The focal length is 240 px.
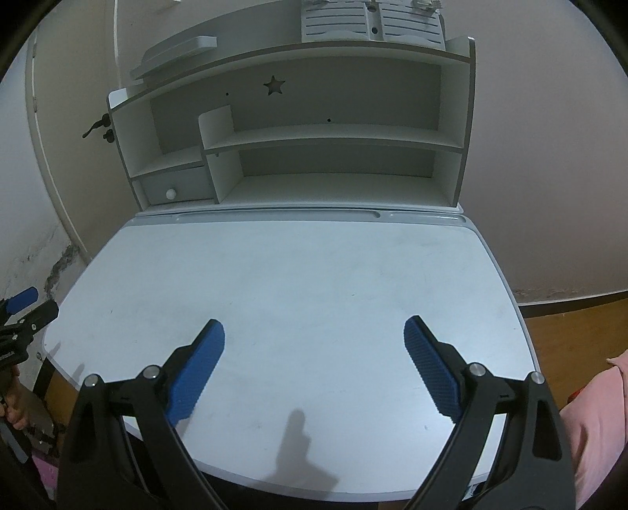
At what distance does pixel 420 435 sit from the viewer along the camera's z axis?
150mm

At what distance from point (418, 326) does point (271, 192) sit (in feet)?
1.518

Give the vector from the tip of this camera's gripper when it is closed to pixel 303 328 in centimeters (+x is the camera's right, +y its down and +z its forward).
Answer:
(-1.2, 3.8, 11.9)

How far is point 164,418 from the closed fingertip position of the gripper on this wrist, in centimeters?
9.4

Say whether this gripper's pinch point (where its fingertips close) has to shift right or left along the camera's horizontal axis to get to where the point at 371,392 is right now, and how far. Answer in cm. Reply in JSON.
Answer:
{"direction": "right", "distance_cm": 5.0}

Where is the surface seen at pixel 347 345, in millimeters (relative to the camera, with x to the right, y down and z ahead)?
(33, 88, 230)

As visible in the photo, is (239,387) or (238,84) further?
(238,84)

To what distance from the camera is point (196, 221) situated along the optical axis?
17.30 inches

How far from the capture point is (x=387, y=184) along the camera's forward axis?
0.500 meters

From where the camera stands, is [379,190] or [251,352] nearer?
[251,352]

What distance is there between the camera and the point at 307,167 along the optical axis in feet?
1.837

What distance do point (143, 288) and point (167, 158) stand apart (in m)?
0.376

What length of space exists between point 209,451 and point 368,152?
598 millimetres

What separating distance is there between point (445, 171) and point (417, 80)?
213 mm

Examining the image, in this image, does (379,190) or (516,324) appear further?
(379,190)

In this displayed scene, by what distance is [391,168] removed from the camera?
20.91 inches

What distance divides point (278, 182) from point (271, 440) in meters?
0.506

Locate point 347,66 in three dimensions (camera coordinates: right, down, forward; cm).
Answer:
(7.0, -40.1, 38.6)

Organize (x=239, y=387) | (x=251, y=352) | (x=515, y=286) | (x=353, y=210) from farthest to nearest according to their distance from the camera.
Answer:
(x=515, y=286) → (x=353, y=210) → (x=251, y=352) → (x=239, y=387)

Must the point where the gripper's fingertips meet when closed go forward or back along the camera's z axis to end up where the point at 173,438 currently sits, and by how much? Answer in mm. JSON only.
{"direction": "back", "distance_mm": 89}

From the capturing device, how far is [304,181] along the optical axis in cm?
53.4

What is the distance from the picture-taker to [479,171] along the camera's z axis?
492mm

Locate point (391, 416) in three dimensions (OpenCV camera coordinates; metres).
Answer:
(0.067, 0.137, 0.169)

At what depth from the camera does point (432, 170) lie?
51.3 cm

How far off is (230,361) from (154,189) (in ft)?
1.629

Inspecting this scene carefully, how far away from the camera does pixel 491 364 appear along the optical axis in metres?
0.184

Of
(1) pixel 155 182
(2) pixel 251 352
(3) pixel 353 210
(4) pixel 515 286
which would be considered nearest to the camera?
(2) pixel 251 352
